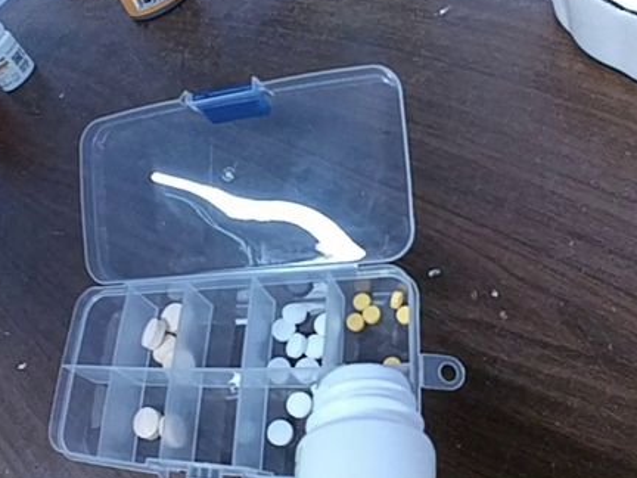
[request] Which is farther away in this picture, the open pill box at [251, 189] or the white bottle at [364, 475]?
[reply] The open pill box
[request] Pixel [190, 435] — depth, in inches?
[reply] 5.6 inches
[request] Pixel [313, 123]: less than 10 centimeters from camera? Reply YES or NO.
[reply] NO
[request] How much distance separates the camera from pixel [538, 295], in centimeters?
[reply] 14.8 centimeters
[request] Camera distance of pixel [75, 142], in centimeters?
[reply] 26.8 centimeters
